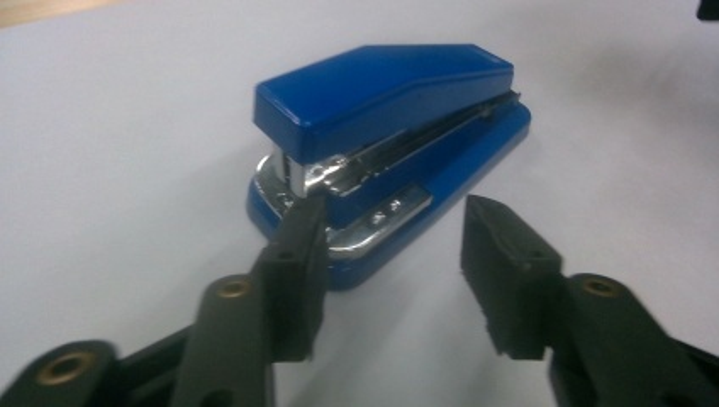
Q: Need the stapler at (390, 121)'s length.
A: Approx. 10.9 cm.
